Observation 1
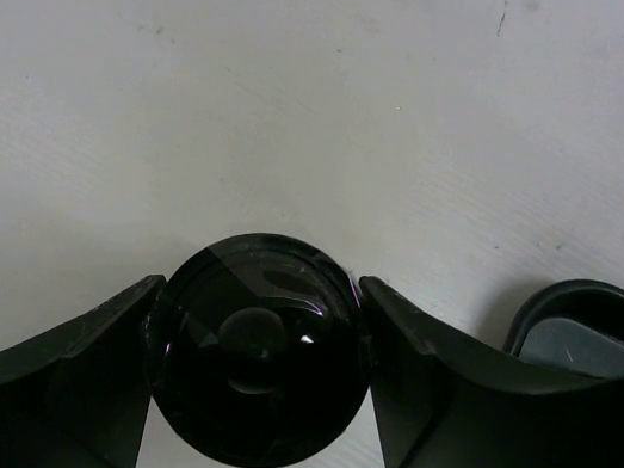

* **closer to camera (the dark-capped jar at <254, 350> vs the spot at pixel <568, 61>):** The dark-capped jar at <254, 350>.
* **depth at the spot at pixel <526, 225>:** 25 centimetres.
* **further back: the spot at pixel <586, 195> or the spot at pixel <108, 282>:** The spot at pixel <586, 195>.
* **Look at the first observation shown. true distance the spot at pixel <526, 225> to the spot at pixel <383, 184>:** 8 centimetres.
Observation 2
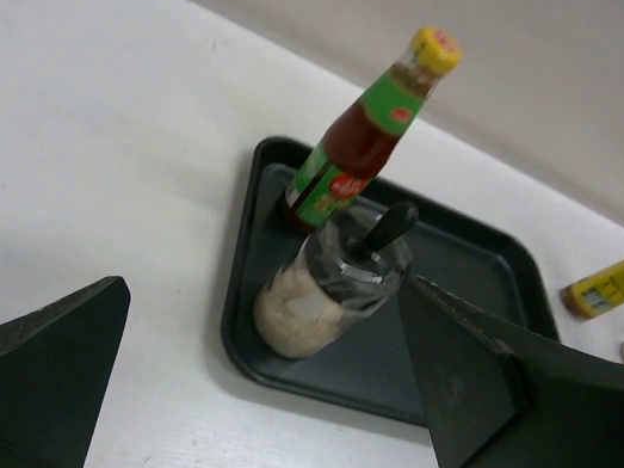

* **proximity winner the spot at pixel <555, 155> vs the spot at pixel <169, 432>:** The spot at pixel <169, 432>.
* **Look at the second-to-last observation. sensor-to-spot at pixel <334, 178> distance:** 25 centimetres.
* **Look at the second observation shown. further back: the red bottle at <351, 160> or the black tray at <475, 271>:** The black tray.
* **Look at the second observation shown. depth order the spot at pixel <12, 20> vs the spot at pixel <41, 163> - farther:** The spot at pixel <12, 20>.
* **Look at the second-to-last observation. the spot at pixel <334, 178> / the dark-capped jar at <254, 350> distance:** 16 centimetres.
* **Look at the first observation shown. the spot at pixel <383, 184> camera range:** 25 centimetres.
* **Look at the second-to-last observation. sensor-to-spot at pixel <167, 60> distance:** 25 centimetres.
